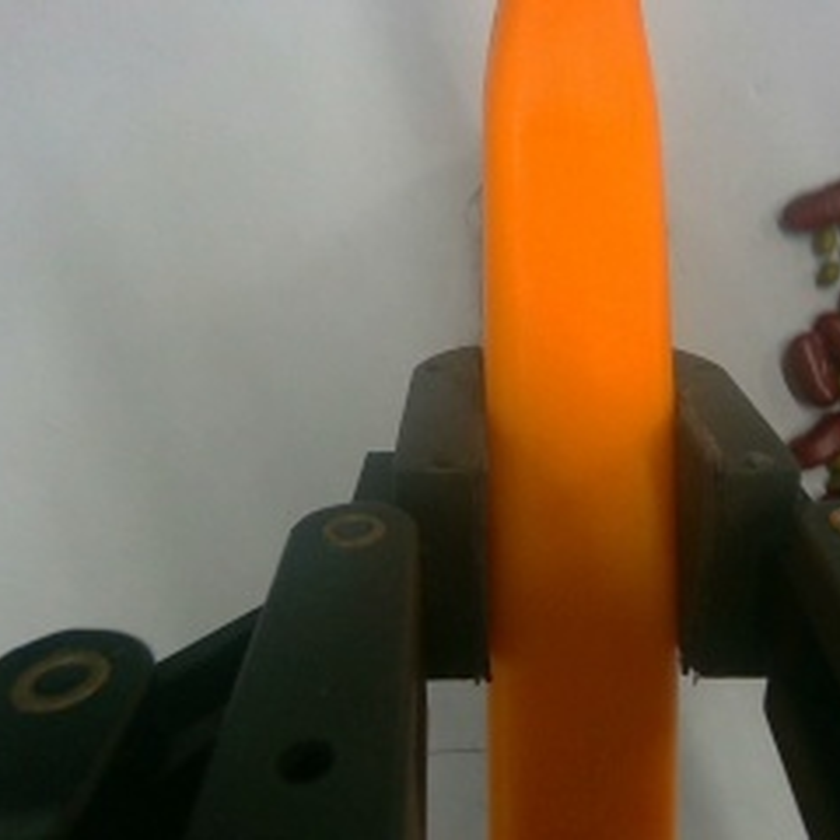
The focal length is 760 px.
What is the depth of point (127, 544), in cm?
16.2
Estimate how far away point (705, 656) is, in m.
0.083
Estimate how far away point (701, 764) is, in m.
0.150
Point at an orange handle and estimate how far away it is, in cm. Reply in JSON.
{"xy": [575, 341], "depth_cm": 8.3}
